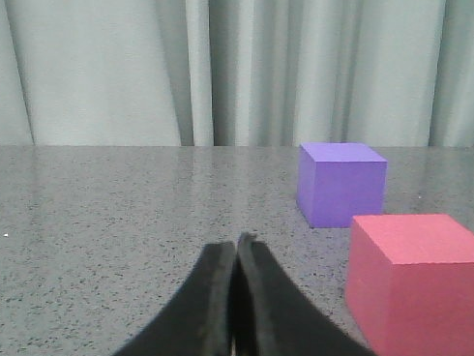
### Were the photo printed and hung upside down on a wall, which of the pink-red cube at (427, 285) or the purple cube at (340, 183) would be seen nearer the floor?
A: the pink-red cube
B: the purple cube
B: the purple cube

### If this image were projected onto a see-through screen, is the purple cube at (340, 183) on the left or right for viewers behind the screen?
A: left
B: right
A: left

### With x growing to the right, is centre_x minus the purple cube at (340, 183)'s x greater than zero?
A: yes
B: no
B: no

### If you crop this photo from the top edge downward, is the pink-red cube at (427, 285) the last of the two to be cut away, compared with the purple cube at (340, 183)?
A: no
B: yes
B: yes

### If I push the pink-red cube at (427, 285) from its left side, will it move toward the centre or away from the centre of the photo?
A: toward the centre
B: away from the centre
B: away from the centre

